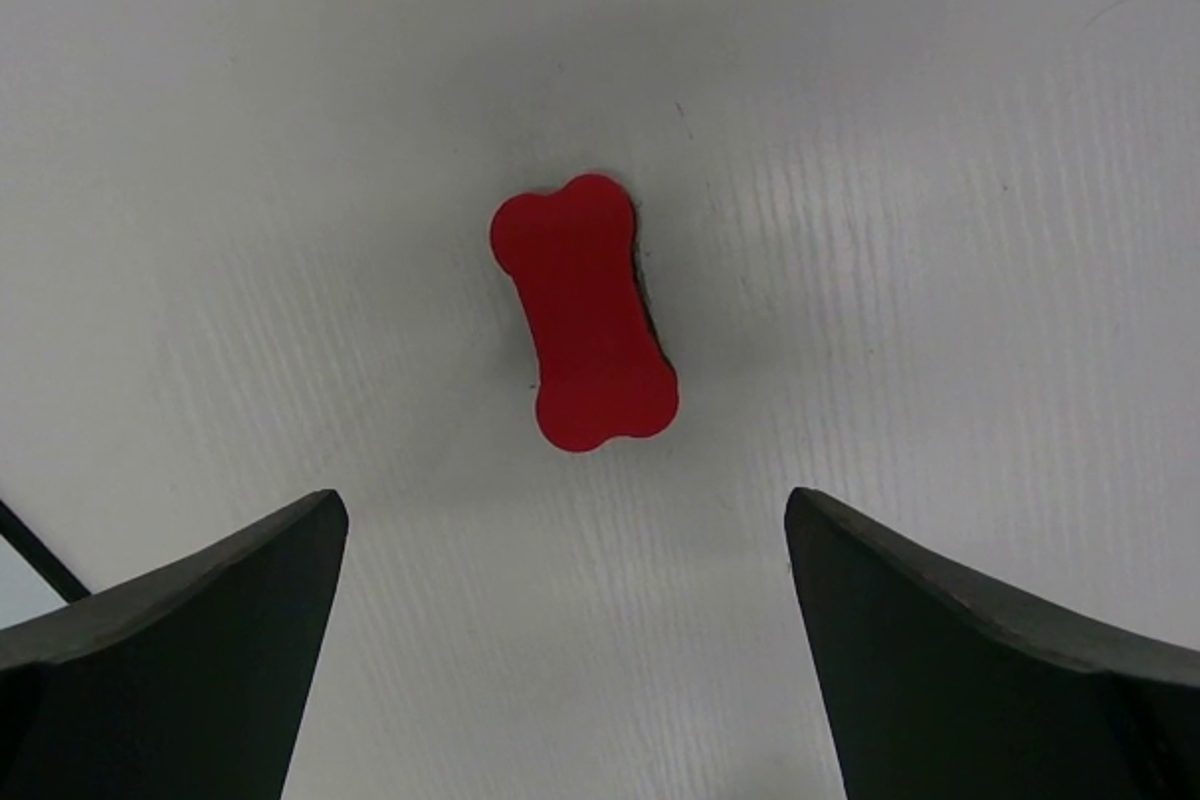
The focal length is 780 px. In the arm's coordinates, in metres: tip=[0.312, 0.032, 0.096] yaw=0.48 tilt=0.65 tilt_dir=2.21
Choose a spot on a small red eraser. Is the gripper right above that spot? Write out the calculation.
Small red eraser: at (563, 244)
Going straight down, the gripper lands at: (593, 427)
Gap right in the image ≈ -0.008 m
Gap up in the image ≈ 0.049 m
Image right, in the arm's axes = (cos(yaw), sin(yaw)) = (cos(0.48), sin(0.48)) = (0.887, 0.462)
Image up, in the arm's axes = (-sin(yaw), cos(yaw)) = (-0.462, 0.887)
Move = gap right · image right + gap up · image up = -0.008 · (0.887, 0.462) + 0.049 · (-0.462, 0.887) = (-0.030, 0.040) m
Target = tip + move = (0.312, 0.032) + (-0.030, 0.040) = (0.282, 0.072) m
Length of the move = √((-0.030)² + 0.040²) = 0.050 m
Lined up (within 0.02 m)? 0.050 ≥ 0.02, so no
